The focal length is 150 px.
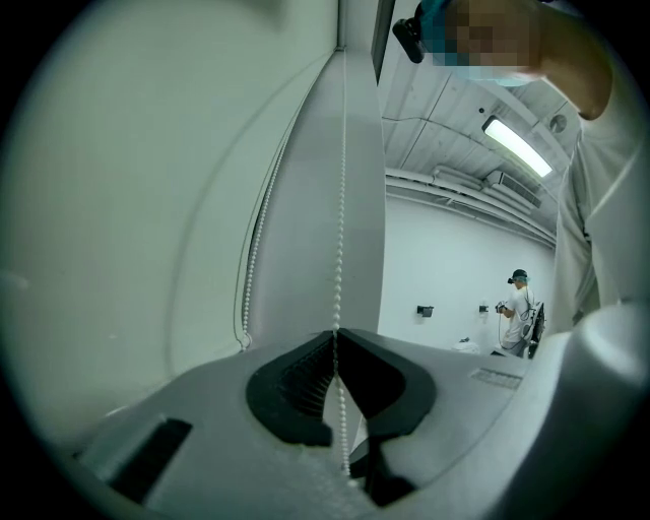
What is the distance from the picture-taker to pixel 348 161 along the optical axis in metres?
0.278

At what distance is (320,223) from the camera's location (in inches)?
10.07

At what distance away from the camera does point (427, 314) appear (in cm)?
149.4

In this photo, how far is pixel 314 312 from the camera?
229 mm

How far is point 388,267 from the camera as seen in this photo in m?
1.687

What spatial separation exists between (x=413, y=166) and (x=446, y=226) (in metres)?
0.910

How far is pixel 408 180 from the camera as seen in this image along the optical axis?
1453mm

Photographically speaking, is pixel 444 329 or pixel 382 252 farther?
pixel 444 329

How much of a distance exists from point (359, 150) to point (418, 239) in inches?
70.88

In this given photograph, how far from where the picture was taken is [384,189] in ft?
0.863

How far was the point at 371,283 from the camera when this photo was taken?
233 millimetres

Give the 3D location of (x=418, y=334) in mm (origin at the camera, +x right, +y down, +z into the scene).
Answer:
(1074, 894, 1536)

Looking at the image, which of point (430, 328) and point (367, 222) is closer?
point (367, 222)

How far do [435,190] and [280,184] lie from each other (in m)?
1.911

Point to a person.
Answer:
[521, 311]

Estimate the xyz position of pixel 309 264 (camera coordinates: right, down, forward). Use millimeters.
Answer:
(-29, 10, 244)

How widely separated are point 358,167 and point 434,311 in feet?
6.428

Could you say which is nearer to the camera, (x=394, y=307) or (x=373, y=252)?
(x=373, y=252)

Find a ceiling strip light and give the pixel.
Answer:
(518,146)
